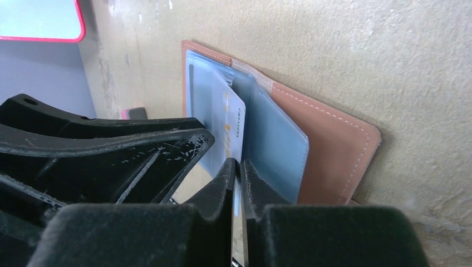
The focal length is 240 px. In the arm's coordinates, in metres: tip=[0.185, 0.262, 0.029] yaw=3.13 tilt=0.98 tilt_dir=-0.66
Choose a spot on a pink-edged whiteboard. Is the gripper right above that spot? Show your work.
Pink-edged whiteboard: pixel (42, 20)
Where the gripper would land: (262, 152)
Gap right in the picture ≈ -0.416 m
Gap up in the picture ≈ 0.105 m
Picture right, in the arm's axes = (cos(yaw), sin(yaw)) = (cos(3.13), sin(3.13)) = (-1.000, 0.012)
Picture up, in the arm's axes = (-sin(yaw), cos(yaw)) = (-0.012, -1.000)
Move = gap right × picture right + gap up × picture up = -0.416 × (-1.000, 0.012) + 0.105 × (-0.012, -1.000) = (0.415, -0.110) m
Target = tip + move = (0.185, 0.262) + (0.415, -0.110) = (0.600, 0.152) m
Distance to move = √(0.415² + (-0.110)²) = 0.429 m
Lined up (within 0.02 m)? 0.429 ≥ 0.02, so no
